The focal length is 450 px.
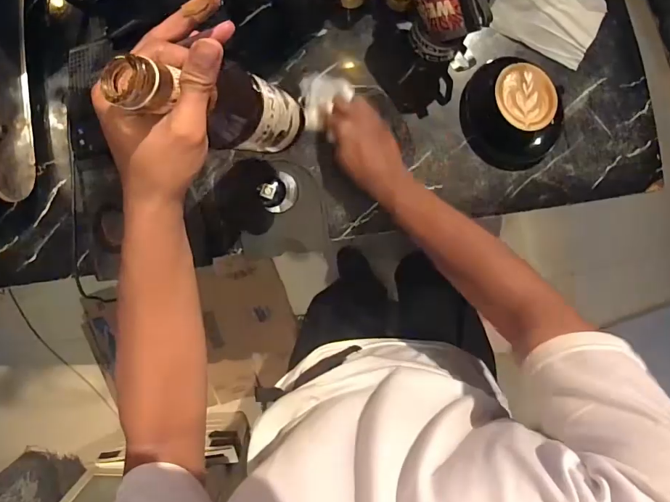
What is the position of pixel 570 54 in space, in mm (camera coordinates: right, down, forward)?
(379, -304, 587)

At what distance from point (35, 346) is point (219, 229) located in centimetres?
156.5

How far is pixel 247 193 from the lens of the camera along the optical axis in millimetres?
631

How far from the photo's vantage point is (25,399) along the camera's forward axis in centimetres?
174.3

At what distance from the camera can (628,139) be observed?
605 mm

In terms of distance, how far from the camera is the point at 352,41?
0.606 m

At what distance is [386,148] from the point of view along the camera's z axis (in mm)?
544

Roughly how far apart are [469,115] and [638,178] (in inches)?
12.28

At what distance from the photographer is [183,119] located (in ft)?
0.806

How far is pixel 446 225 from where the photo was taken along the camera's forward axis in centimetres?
47.7

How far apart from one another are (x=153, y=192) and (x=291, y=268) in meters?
1.189

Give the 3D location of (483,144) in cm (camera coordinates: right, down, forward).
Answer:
(21.7, -15.2, 61.4)

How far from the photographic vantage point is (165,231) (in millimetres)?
293

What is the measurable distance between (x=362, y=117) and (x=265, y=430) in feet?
1.324

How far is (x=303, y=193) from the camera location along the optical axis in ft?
2.081

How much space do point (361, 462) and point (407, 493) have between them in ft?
0.192

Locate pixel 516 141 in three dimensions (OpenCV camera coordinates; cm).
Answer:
(27.0, -15.9, 61.0)
